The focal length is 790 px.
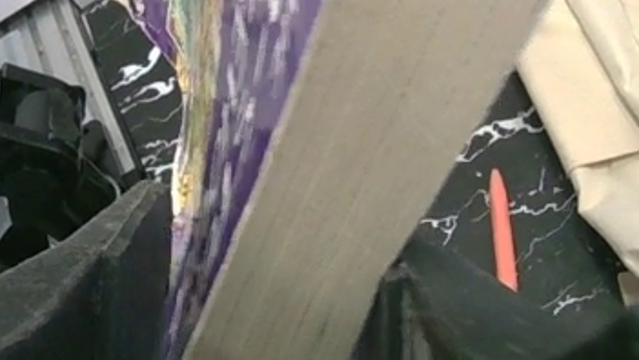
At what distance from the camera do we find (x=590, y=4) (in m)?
0.531

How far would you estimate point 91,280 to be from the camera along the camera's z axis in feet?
0.305

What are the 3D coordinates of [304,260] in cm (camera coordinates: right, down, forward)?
(-0.2, 0.9, 9.6)

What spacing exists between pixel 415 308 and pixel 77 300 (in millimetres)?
37

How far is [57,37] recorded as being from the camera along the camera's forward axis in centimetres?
78.0

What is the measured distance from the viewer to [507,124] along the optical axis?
54.8 cm

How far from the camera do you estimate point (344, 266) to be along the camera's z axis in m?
0.097

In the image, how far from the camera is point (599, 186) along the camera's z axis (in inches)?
18.48

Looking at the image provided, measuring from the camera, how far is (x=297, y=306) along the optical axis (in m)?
0.101

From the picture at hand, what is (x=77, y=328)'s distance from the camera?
3.27 inches

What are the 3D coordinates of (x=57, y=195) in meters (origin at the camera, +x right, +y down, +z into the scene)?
(-0.180, 0.010, 0.538)

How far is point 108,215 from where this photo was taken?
12.2cm

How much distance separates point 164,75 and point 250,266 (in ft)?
2.036

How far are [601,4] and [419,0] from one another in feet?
1.630

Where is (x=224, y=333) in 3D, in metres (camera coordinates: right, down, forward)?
(-0.012, 0.019, 0.102)
